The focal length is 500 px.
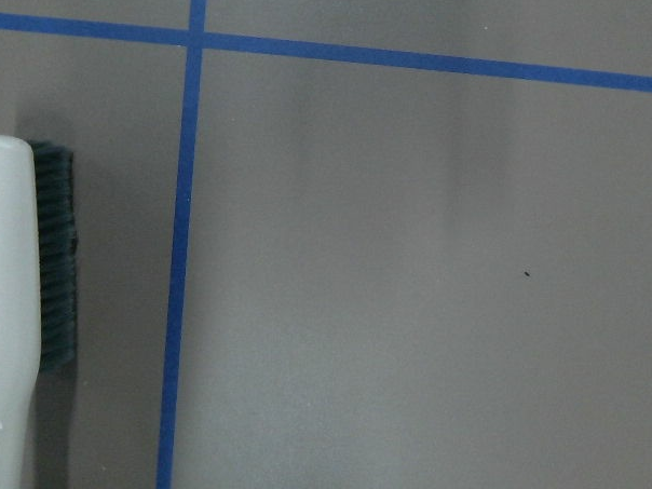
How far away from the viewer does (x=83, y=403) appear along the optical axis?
1.112 feet

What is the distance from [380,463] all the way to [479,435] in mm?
72

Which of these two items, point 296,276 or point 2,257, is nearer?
point 2,257

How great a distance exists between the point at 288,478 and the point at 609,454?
22.7cm

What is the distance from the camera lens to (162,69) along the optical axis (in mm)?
325

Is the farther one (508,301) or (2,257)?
(508,301)

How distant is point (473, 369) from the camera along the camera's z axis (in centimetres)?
34.3

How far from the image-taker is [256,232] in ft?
1.09

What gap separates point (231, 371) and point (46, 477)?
0.478 ft

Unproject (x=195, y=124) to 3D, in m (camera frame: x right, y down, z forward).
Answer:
(-0.085, -0.078, 0.328)

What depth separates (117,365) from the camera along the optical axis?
33.8 centimetres

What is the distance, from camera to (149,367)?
13.32 inches

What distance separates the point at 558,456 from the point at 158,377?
283 millimetres

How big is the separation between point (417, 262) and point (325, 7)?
0.18 m

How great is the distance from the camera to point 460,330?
1.118ft

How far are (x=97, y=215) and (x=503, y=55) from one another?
0.29 metres

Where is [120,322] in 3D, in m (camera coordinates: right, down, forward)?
(-0.137, 0.052, 0.336)

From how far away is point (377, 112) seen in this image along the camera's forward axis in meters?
0.33

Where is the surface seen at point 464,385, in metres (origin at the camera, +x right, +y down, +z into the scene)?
(0.096, 0.098, 0.343)

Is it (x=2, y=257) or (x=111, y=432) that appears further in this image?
(x=111, y=432)

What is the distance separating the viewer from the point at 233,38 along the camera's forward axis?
1.065ft
